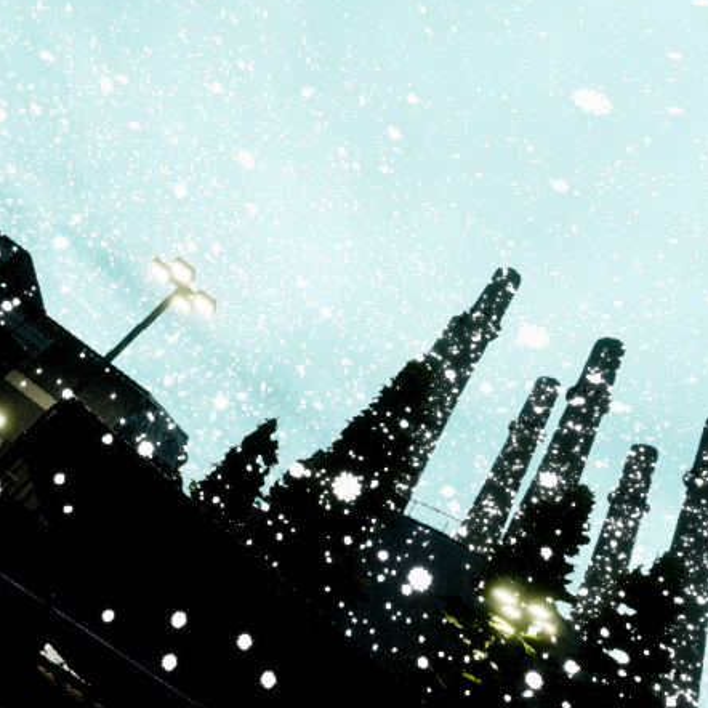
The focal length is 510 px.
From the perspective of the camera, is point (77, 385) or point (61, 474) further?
point (77, 385)

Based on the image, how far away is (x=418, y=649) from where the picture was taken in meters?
21.9

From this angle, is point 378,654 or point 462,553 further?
point 462,553

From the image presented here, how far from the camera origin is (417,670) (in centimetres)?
1959

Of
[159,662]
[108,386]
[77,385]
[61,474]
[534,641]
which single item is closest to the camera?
[61,474]

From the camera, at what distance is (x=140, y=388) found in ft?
60.3

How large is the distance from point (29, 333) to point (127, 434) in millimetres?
5266

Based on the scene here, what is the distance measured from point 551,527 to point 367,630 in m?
10.3

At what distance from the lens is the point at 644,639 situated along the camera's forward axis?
2346 centimetres

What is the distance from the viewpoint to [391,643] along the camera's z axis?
2490cm

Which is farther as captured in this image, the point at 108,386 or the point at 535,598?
the point at 535,598

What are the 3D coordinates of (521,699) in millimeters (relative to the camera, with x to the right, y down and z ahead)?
(7876, 16581, 25057)

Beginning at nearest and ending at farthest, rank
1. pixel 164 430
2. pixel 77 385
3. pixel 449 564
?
1. pixel 77 385
2. pixel 164 430
3. pixel 449 564

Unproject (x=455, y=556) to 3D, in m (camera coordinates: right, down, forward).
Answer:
(5.23, 10.76, 27.48)

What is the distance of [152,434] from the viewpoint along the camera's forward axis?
22962 mm

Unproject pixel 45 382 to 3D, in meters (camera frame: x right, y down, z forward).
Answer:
(-11.20, 1.04, 17.53)

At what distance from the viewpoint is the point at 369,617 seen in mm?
25833

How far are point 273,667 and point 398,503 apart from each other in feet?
51.7

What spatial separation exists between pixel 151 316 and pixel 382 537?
64.1 ft

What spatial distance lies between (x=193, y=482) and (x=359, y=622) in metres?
12.5

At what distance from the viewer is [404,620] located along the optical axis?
2555 centimetres

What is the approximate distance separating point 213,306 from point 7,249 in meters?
14.1

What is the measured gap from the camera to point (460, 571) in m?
27.1
